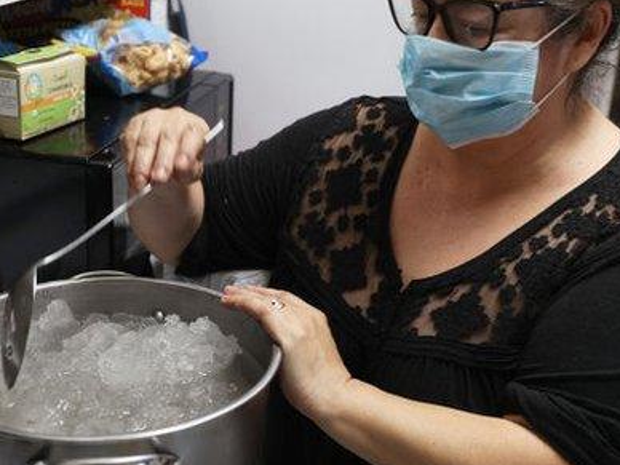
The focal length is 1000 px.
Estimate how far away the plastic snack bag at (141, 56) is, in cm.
156.6
